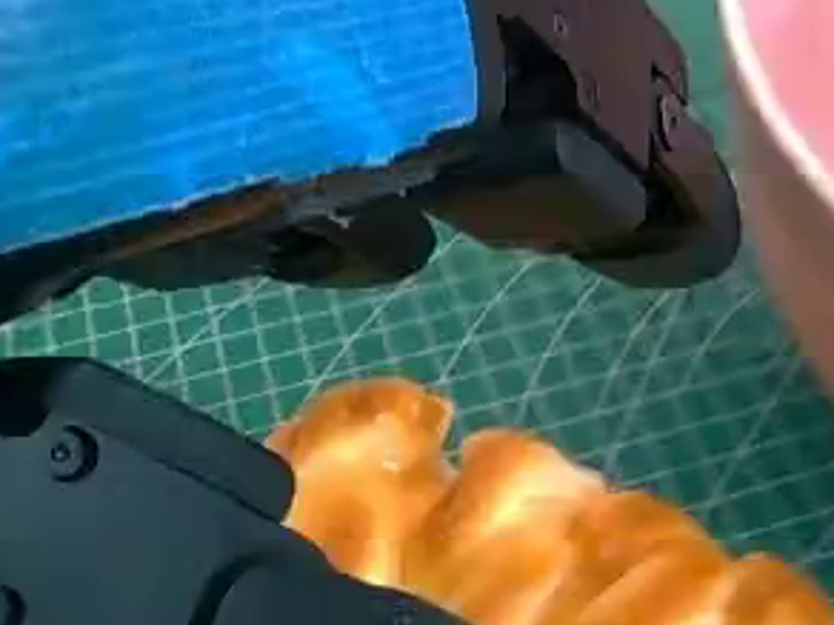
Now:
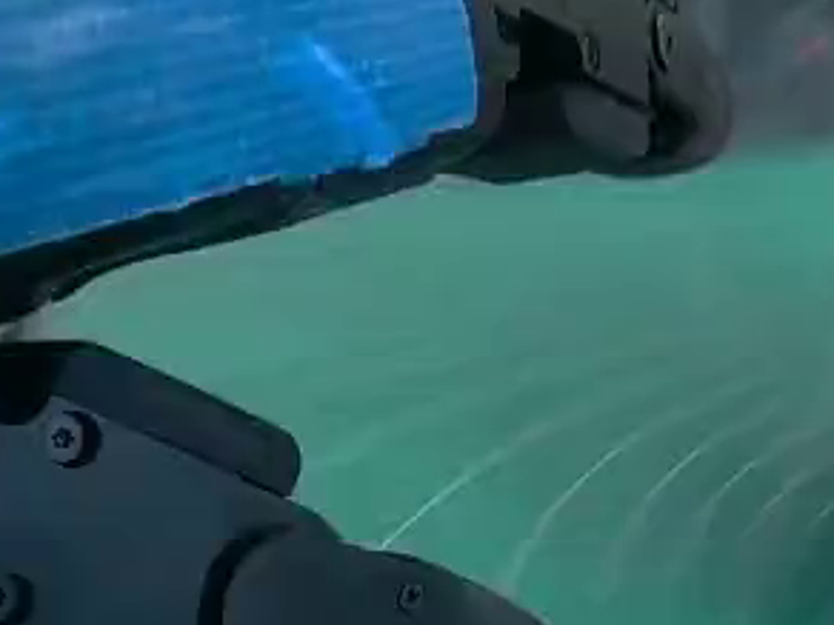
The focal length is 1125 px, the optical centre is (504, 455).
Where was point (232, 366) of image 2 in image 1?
out of view
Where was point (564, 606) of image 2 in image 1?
hidden
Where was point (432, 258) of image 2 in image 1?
out of view
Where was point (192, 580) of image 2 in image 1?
on the gripper
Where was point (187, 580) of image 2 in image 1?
on the gripper
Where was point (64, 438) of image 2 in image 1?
on the gripper
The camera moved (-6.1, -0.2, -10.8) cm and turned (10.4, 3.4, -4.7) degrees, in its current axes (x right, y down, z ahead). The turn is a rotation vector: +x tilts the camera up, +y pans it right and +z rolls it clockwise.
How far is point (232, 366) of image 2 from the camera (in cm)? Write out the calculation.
Same point in image 1: out of view, so can't triangulate
Estimated depth ≈ 41.1 cm
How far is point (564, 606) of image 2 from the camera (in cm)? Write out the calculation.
Same point in image 1: hidden, so can't triangulate
Estimated depth ≈ 35.0 cm
